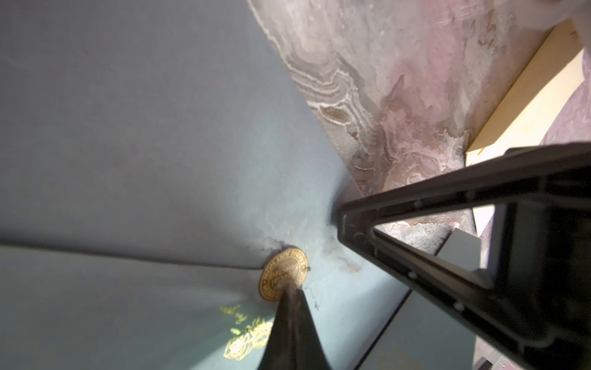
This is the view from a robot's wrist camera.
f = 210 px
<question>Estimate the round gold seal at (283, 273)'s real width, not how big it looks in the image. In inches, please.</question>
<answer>1.0in</answer>
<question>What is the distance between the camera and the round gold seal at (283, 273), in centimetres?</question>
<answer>9.2cm</answer>
